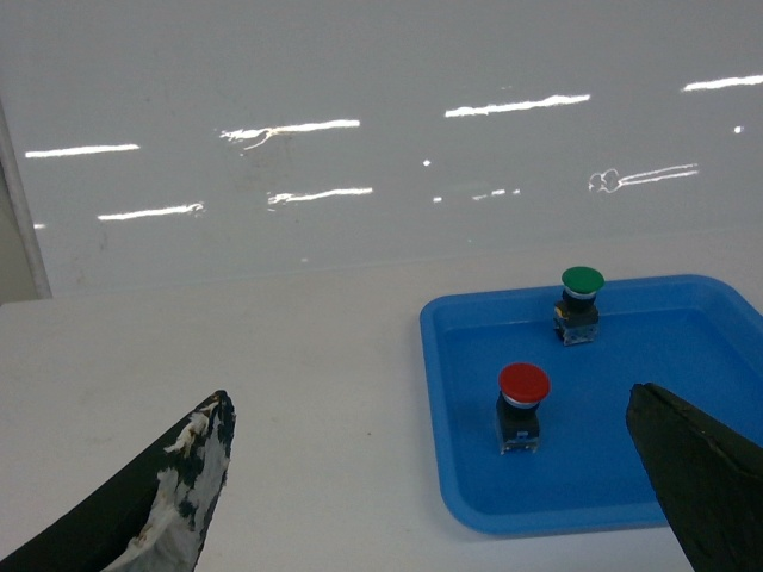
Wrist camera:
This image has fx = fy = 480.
in-plane offset from the tool axis to the red button at [523, 406]	right 9.1 centimetres and down 18.3 centimetres
lateral correction for the blue box at [477, 466]	right 6.2 centimetres
the blue box at [477, 466] along-axis offset from the fingertips	19.0 centimetres
forward distance from the fingertips along the approach axis to the red button at [523, 406]	19.0 centimetres
vertical fingertip jog to the blue box at [477, 466] in wrist frame	down 24.8 centimetres
